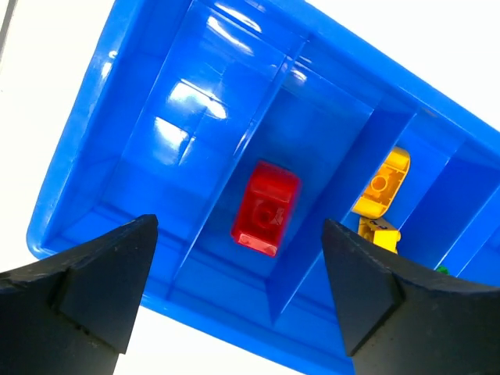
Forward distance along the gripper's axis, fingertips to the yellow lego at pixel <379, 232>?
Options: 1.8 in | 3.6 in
1.8 in
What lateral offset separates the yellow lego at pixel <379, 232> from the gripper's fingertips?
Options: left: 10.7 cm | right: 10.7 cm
right: 10.7 cm
